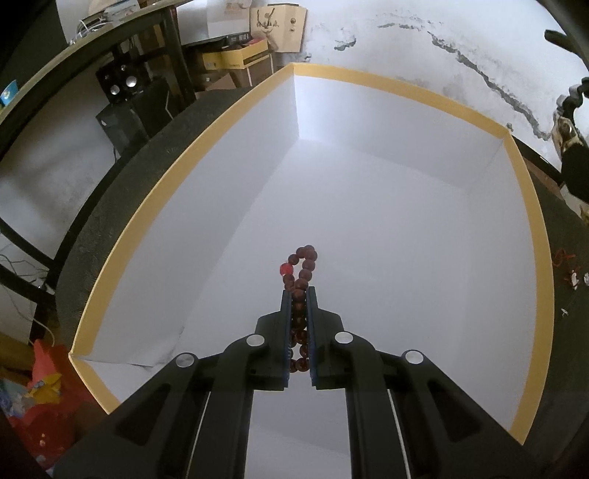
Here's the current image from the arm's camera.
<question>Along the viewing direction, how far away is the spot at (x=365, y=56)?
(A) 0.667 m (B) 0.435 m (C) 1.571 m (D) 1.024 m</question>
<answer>(D) 1.024 m</answer>
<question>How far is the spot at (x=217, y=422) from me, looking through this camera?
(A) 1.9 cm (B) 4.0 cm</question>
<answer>(B) 4.0 cm</answer>
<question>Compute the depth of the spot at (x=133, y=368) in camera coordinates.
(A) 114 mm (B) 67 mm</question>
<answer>(A) 114 mm</answer>
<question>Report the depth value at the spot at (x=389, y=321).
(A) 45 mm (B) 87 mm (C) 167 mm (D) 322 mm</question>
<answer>(C) 167 mm</answer>
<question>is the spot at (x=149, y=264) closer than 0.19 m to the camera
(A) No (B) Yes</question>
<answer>(B) Yes</answer>
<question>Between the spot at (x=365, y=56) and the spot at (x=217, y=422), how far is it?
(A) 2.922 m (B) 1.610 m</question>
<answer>(B) 1.610 m</answer>
